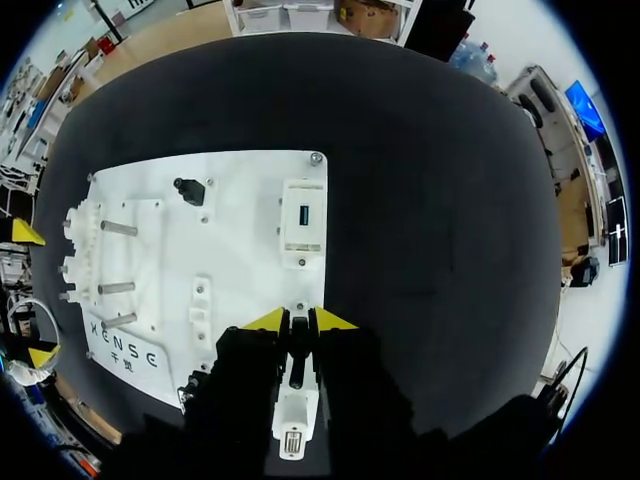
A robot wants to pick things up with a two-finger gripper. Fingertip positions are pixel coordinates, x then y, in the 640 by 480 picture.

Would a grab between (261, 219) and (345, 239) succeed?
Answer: Yes

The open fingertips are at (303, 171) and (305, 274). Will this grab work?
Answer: Yes

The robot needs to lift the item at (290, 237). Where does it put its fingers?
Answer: [[268, 220], [339, 221]]

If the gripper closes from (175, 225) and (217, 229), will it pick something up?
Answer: No

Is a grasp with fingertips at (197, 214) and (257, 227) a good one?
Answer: No

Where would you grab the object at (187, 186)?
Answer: [[176, 192], [226, 202]]

